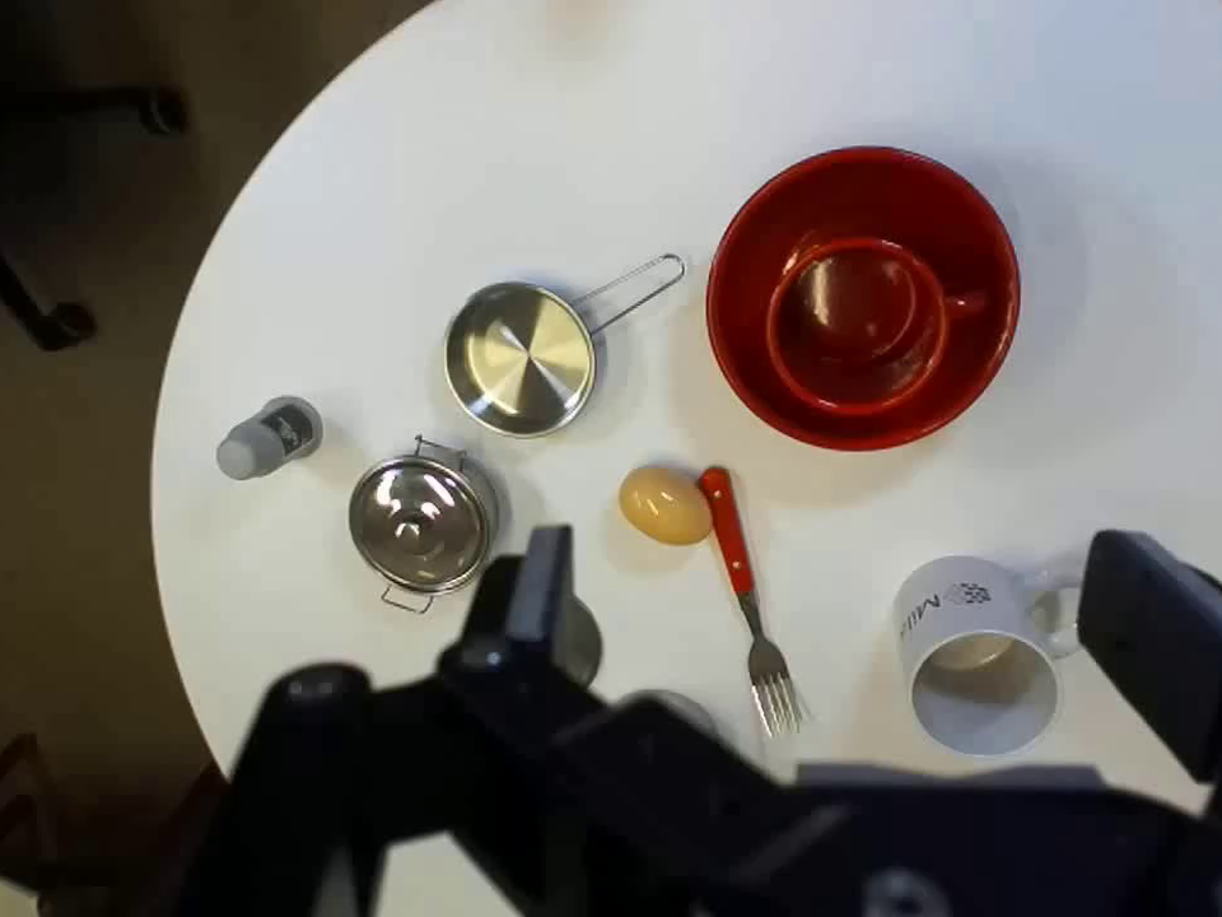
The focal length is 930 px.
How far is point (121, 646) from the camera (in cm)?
180.3
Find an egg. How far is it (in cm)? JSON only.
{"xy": [667, 504], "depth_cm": 57.1}
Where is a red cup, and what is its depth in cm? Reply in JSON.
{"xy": [858, 324], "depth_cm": 55.0}
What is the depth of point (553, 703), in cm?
10.8
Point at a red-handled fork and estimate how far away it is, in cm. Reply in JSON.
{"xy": [731, 535], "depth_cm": 59.7}
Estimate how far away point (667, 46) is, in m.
0.532
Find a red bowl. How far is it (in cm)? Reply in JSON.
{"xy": [864, 172], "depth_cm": 49.7}
